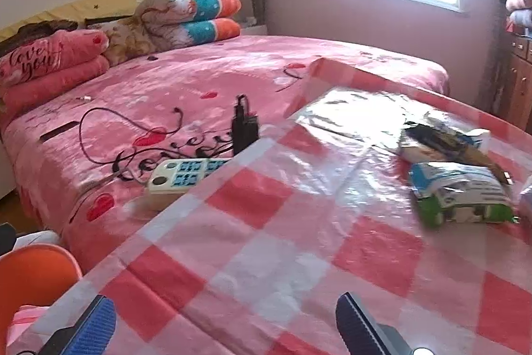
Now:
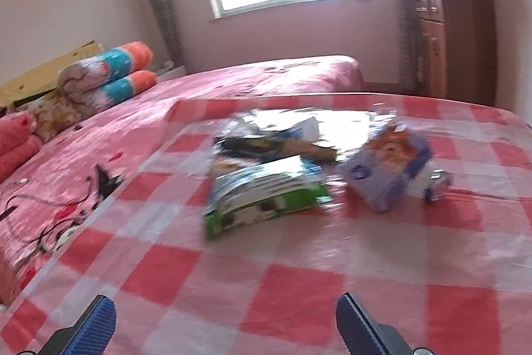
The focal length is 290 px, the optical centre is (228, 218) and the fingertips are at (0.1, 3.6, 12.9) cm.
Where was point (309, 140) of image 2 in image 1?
[483, 153]
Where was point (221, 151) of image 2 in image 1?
[407, 132]
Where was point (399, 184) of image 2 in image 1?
out of view
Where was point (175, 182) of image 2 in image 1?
[354, 147]
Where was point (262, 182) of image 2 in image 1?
[478, 186]
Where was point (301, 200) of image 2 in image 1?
[500, 214]
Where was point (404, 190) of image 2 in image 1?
out of view
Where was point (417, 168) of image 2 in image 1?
out of view
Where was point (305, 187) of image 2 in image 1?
[505, 204]
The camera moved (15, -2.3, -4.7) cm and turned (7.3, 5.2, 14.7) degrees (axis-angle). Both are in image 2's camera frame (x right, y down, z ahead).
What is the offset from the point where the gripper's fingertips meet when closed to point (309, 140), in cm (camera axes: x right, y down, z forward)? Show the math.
In image 1: (483, 153)
Lens distortion: too large to triangulate
Depth: about 30.7 cm
Right of the camera: about 9.1 cm
Down from the camera: about -8.8 cm
From the fingertips = (right, down, depth) - fingertips = (9.1, -8.8, 30.7) - (0.1, 3.6, 12.9) = (9.0, -12.4, 17.8) cm
Would the fingertips close on that exact spot? no
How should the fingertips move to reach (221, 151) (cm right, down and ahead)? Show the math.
In image 1: (407, 132)
Lens distortion: too large to triangulate
Depth: about 33.3 cm
Right of the camera: about -0.9 cm
Down from the camera: about -7.9 cm
From the fingertips = (right, down, depth) - fingertips = (-0.9, -7.9, 33.3) - (0.1, 3.6, 12.9) = (-1.0, -11.5, 20.4) cm
Would the fingertips close on that exact spot? no
